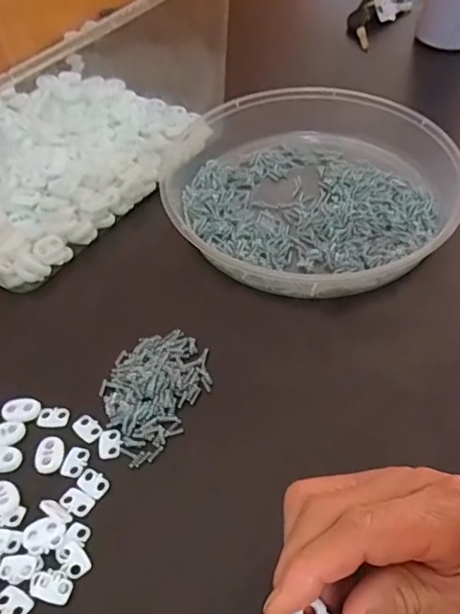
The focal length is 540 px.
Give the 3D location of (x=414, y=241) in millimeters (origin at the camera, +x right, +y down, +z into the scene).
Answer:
(142, -50, 408)

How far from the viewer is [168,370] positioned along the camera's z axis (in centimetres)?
35.2

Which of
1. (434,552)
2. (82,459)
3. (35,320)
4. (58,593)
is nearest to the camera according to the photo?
(434,552)

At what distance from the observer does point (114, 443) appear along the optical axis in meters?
0.326

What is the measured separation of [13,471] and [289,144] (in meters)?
0.360

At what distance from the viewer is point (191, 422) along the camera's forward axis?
333 millimetres

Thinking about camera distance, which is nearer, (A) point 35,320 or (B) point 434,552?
(B) point 434,552

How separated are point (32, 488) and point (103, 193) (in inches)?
9.63

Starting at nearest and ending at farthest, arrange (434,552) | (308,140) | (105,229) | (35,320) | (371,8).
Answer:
(434,552) → (35,320) → (105,229) → (308,140) → (371,8)

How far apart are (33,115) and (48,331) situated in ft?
0.883

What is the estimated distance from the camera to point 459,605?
0.598 ft

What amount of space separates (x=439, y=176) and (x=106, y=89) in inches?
13.49

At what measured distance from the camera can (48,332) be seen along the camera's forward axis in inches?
15.50

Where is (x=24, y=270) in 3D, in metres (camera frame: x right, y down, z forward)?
(-0.147, -0.023, 0.417)

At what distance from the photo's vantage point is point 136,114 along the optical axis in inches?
21.82

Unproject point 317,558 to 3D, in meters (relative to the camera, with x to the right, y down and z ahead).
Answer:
(0.032, 0.093, 0.186)

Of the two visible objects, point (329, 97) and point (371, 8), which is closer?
point (329, 97)

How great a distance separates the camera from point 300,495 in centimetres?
21.7

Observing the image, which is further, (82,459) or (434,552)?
(82,459)

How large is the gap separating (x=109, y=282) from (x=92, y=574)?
21.4cm

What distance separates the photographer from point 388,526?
181mm

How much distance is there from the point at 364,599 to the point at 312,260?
0.270m

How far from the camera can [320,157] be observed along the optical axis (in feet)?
1.632
